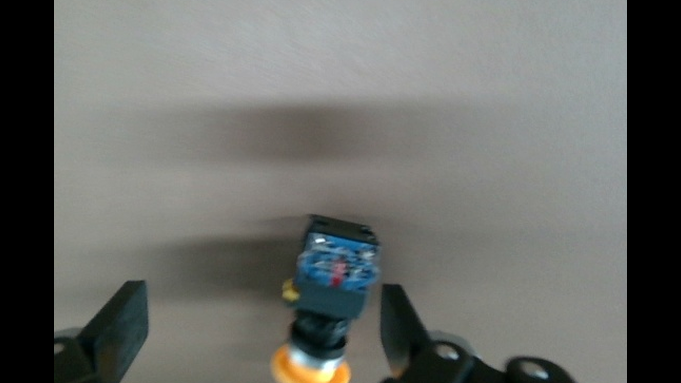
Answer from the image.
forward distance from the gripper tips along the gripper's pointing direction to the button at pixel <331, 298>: 2 centimetres
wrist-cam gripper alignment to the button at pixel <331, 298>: right 3 centimetres, down 1 centimetre
